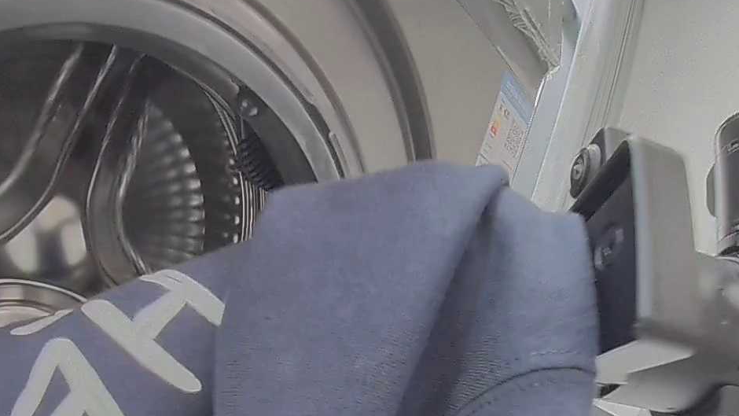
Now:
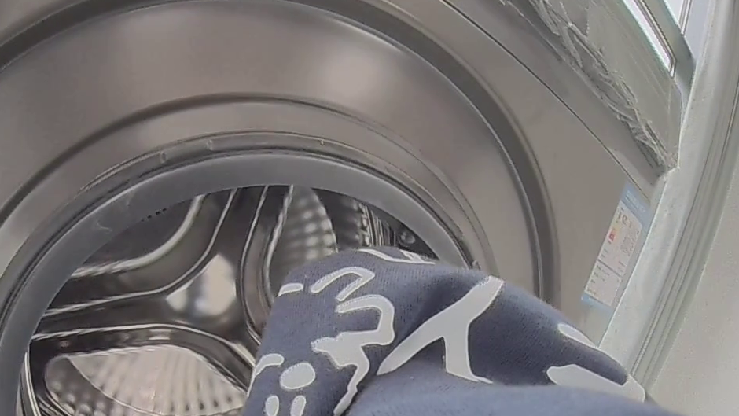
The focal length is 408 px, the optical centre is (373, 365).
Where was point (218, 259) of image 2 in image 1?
[61, 200]
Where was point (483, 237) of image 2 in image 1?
[339, 105]
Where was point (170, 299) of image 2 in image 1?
[14, 252]
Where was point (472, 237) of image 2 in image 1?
[326, 103]
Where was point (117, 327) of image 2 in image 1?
out of view
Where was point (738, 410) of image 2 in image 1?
hidden
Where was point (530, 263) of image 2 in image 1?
[402, 148]
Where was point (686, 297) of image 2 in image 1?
hidden
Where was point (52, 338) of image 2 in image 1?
out of view
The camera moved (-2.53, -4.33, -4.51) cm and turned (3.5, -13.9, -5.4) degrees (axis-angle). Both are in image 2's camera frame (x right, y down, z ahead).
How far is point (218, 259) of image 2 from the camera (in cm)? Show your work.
Match in image 1: (61, 200)
Lens distortion: too large to triangulate
Depth ≈ 43.7 cm
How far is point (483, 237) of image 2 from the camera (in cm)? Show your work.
Match in image 1: (339, 105)
Lens distortion: too large to triangulate
Depth ≈ 25.2 cm
